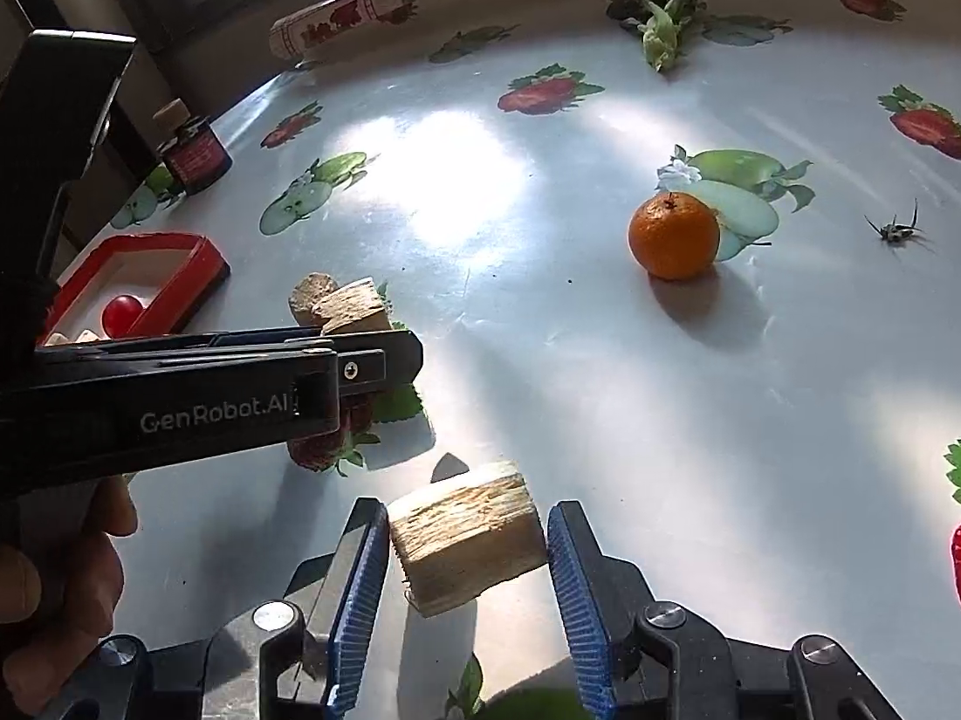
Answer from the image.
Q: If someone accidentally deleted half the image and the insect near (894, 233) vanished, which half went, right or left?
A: Right.
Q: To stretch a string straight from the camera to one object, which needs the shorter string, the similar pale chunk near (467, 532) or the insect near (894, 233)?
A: The similar pale chunk.
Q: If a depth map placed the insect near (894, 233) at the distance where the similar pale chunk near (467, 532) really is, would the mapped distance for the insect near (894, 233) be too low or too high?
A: Too low.
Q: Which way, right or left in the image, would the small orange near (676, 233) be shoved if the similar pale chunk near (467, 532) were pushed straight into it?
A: Right.
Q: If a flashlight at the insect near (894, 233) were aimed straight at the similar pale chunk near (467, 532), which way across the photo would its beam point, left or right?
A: Left.
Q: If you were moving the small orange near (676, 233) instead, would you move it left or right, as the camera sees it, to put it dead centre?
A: Left.
